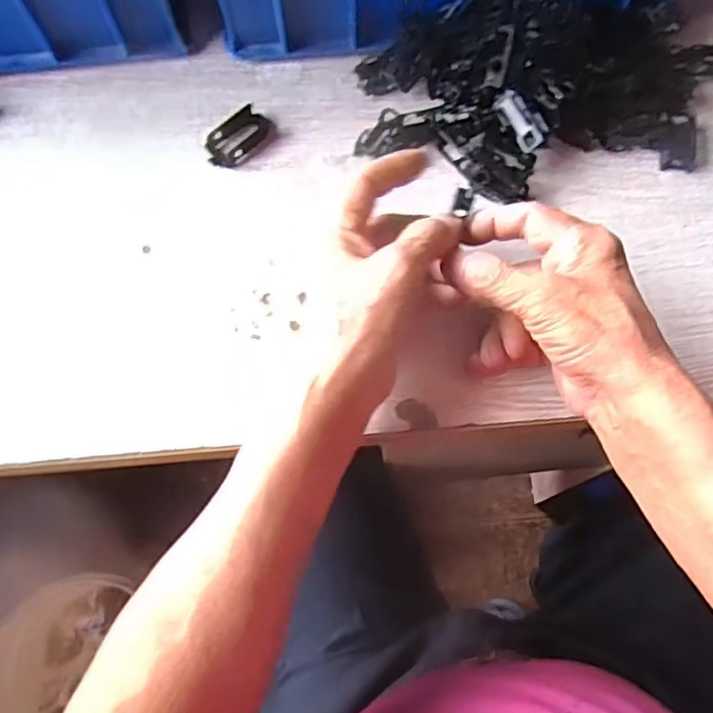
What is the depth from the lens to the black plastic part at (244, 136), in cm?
41.9
